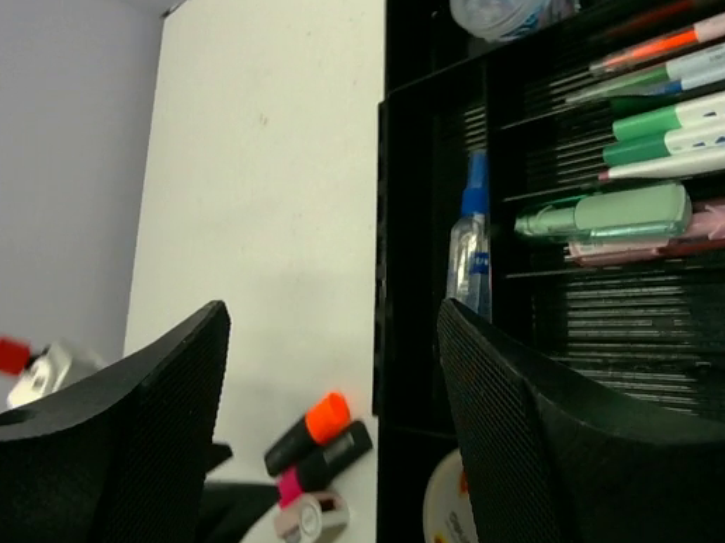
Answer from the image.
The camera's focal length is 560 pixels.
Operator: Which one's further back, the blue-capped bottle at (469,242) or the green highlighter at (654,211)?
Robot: blue-capped bottle
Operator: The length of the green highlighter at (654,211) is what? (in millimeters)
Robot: 83
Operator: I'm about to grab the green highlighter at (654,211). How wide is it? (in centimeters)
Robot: 2.4
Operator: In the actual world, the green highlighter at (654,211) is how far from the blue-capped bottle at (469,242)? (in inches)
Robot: 3.9
